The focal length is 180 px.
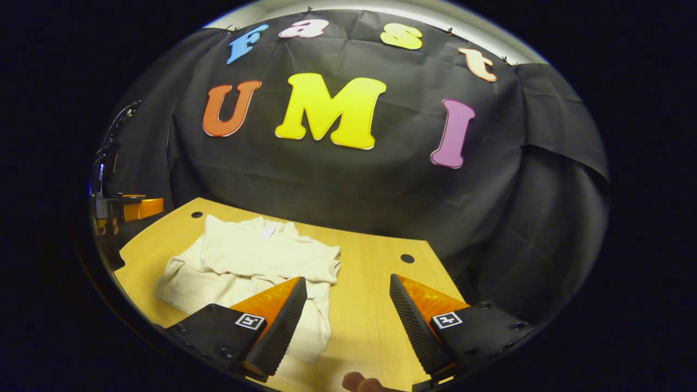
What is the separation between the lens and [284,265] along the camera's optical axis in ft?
1.357

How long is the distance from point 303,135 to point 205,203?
2.058 feet

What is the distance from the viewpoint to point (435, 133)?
547 mm

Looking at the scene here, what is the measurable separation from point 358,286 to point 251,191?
1.935 feet

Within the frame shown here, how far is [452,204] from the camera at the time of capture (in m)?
0.664

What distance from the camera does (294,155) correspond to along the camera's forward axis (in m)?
0.597

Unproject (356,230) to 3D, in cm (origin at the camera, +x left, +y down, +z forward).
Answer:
(-2.8, 13.9, 72.7)

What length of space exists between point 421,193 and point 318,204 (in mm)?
411

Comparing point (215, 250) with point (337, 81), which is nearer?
point (215, 250)

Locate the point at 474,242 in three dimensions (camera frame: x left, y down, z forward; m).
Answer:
(-0.645, 0.240, 0.704)

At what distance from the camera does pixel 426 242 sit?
28.82 inches

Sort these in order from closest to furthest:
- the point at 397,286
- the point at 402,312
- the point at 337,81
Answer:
1. the point at 402,312
2. the point at 397,286
3. the point at 337,81

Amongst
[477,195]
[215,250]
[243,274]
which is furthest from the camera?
[477,195]

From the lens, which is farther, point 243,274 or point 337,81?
point 337,81

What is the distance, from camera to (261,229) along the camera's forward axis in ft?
1.881

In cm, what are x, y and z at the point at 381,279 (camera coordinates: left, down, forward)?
(-9.5, 26.8, 46.7)

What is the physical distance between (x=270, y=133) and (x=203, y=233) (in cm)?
48.8

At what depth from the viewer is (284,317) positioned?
76 millimetres

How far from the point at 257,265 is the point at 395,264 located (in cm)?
43.5

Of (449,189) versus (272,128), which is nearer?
(272,128)

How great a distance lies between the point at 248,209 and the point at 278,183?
22.7 centimetres

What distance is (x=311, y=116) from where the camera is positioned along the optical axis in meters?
0.536

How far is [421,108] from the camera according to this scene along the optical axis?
0.514 m
